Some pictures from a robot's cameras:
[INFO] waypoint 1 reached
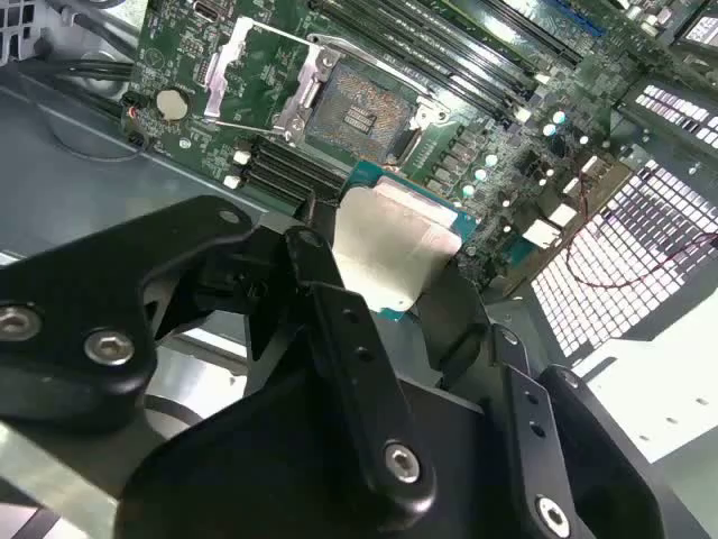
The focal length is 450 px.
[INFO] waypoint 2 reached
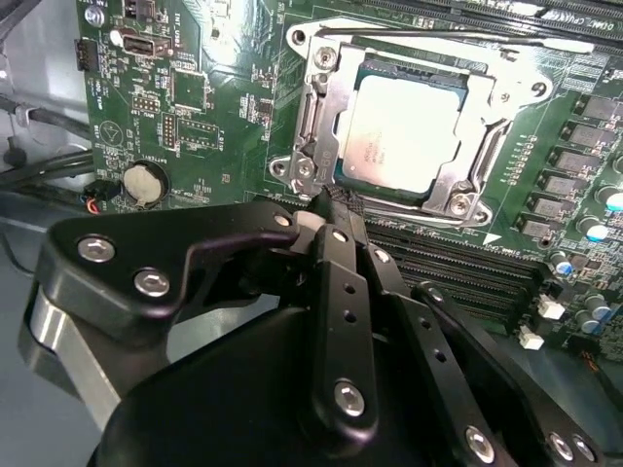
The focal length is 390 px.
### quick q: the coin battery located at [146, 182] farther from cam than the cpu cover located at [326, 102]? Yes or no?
yes

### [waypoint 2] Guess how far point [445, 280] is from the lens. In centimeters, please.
about 19 centimeters

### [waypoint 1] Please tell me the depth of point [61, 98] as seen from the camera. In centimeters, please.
about 31 centimeters

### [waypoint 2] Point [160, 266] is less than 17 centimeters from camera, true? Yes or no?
yes

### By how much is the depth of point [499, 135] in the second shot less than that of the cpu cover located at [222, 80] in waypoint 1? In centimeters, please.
9 centimeters

